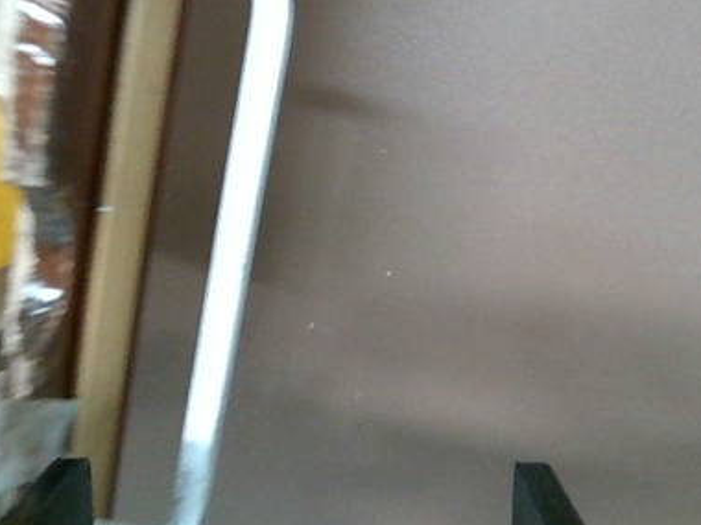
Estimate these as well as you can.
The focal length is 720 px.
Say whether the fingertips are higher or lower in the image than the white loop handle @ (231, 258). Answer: In the image, the fingertips appear lower than the white loop handle @ (231, 258).
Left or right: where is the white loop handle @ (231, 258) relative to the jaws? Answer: Hmm, left.
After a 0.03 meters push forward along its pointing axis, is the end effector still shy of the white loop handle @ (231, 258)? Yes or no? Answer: No
